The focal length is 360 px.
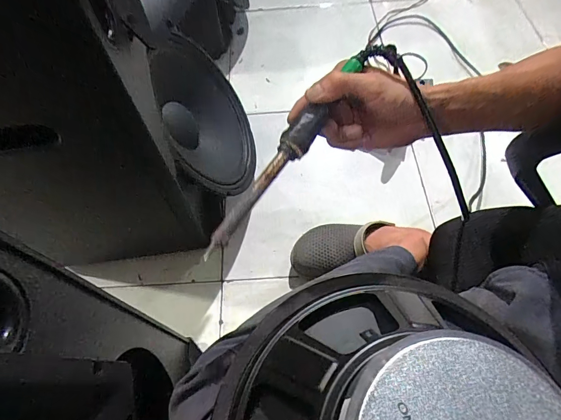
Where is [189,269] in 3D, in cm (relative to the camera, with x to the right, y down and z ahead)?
(-16.4, 10.8, 65.5)

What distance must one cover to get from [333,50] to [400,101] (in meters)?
0.895

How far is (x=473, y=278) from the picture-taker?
510 millimetres

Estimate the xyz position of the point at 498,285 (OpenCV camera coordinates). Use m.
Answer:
(0.218, 0.075, 0.360)

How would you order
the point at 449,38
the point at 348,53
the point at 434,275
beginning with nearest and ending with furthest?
the point at 434,275
the point at 449,38
the point at 348,53

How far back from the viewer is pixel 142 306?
24.02 inches

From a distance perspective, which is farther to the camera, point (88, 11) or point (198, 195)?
point (198, 195)

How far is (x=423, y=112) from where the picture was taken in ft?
1.076

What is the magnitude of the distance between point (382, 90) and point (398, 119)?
0.036 meters

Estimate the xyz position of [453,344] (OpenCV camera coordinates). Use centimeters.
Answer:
(10.2, 8.0, 21.2)

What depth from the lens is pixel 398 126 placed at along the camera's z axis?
328mm

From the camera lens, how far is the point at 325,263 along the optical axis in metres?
0.602

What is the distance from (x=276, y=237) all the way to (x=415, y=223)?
0.865 feet

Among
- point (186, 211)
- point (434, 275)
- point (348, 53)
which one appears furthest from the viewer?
point (348, 53)

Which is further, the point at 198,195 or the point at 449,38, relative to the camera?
the point at 449,38

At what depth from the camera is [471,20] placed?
37.60 inches

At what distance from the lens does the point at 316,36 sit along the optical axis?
1.016 metres

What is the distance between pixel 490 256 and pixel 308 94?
384 millimetres

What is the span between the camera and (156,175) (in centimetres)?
51.2

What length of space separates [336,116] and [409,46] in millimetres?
771

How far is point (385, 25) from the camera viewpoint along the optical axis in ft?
3.112

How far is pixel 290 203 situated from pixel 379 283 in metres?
0.363

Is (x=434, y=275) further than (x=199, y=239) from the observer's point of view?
No
